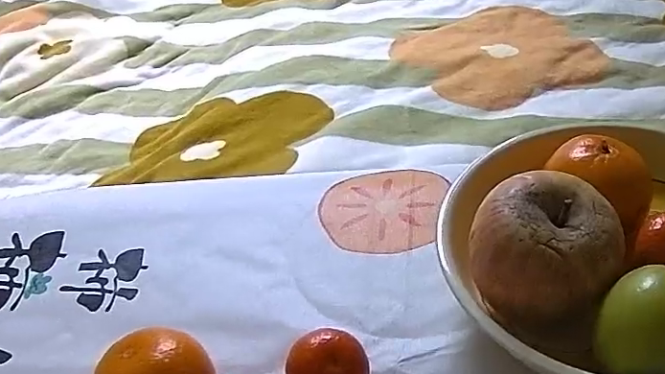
Between the flowered quilt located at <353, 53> and the big wrinkled apple located at <544, 239>, which is further from where the shot was taken?
Answer:
The flowered quilt.
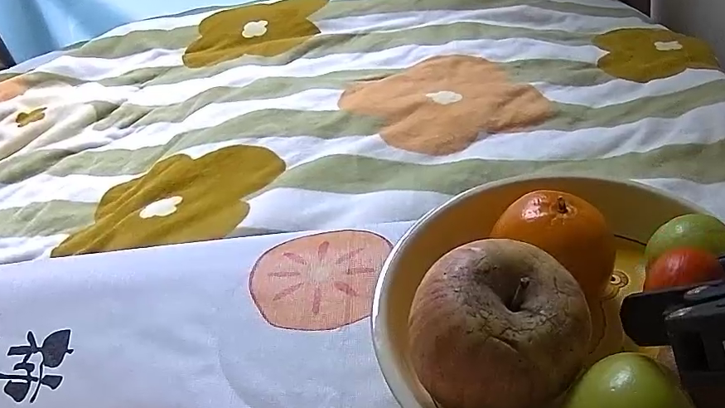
Between the flowered quilt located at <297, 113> and the green apple located at <629, 405>, which is further from where the shot was taken?
Answer:
The flowered quilt.
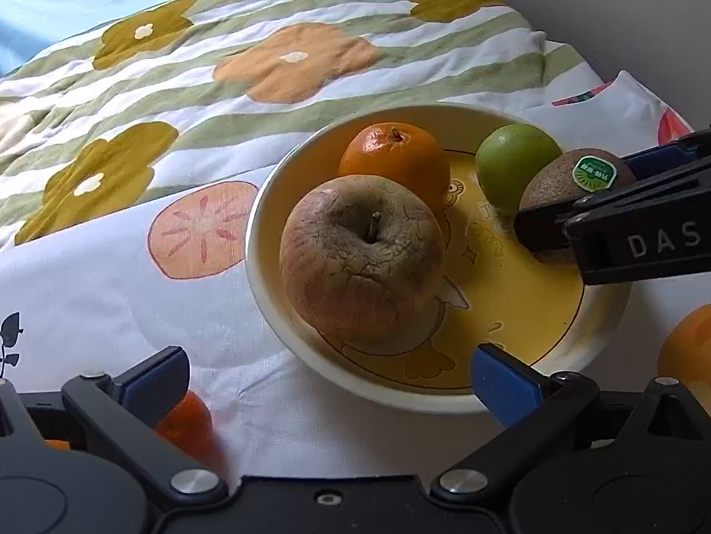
Between the round orange located at <406, 155> and the apple located at <362, 249>, which is further from where the shot was taken?
Answer:
The round orange.
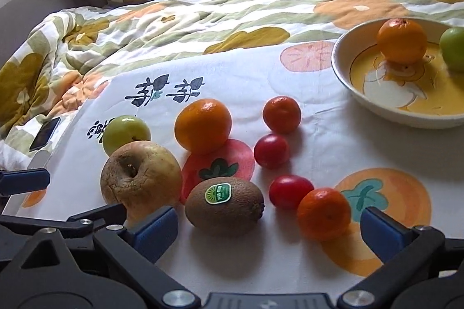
Between the kiwi and the bowl, which is further from where the shot was taken?
Answer:
The bowl.
